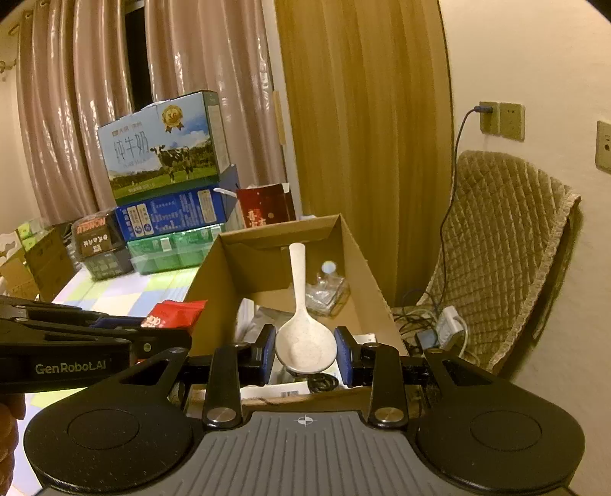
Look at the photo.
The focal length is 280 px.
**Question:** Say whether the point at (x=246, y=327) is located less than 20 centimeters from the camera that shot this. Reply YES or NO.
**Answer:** NO

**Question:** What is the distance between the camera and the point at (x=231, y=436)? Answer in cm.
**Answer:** Estimated at 5.0 centimeters.

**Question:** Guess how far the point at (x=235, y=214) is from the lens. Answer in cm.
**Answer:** About 66.2 centimeters.

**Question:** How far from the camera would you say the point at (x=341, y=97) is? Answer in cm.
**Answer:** Around 68.0 centimeters.

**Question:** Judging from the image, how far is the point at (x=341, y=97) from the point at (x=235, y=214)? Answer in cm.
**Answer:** About 42.7 centimeters.

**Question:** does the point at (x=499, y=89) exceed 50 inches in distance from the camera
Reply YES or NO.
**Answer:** NO

